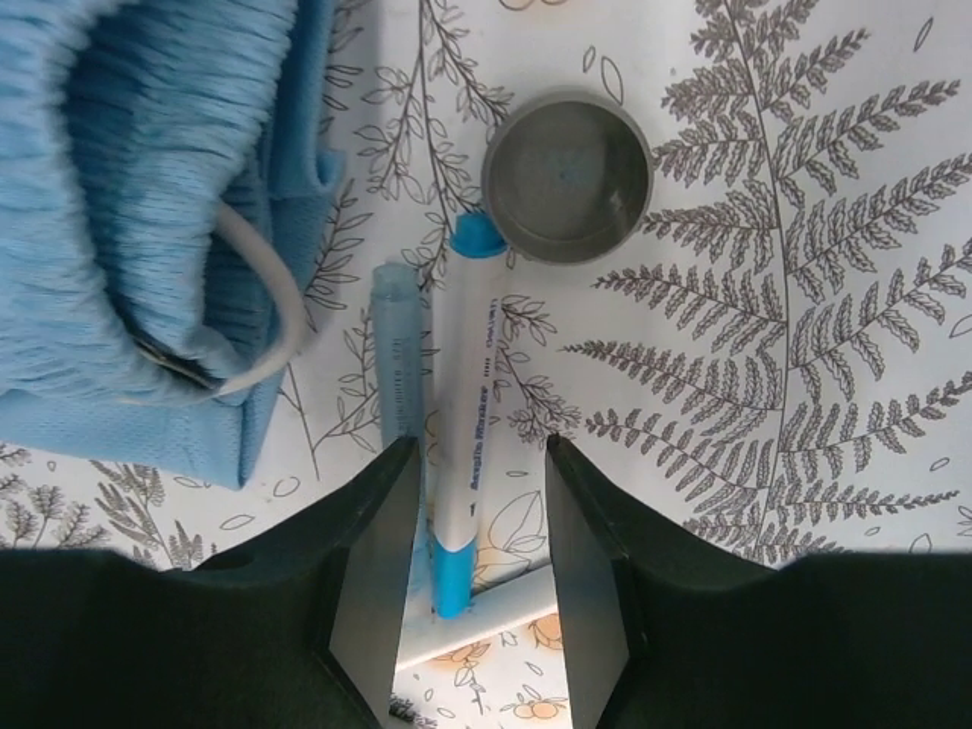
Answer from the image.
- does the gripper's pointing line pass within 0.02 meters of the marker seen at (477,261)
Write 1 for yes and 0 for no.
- 0
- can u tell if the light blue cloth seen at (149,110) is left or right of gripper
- Left.
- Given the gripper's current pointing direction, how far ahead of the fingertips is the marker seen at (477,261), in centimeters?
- 1.7 centimeters.
